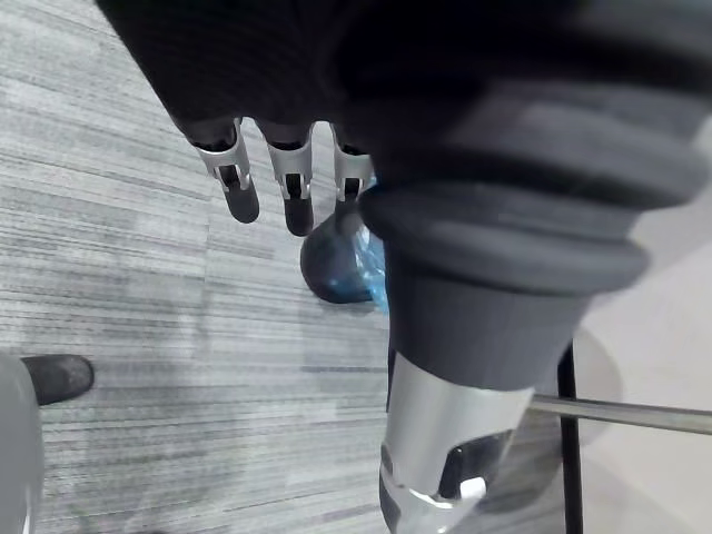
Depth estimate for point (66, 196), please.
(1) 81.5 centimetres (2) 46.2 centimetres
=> 2
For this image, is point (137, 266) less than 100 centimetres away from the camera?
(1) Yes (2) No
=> 1
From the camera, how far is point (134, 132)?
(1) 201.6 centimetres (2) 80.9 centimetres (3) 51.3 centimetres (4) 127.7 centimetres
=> 3
